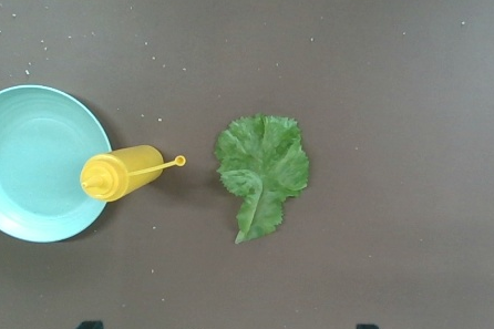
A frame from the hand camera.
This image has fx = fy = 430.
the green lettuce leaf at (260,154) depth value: 0.543 m
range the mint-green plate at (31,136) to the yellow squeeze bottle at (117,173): 0.221 m
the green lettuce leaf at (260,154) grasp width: 0.110 m
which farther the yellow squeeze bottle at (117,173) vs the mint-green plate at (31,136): the mint-green plate
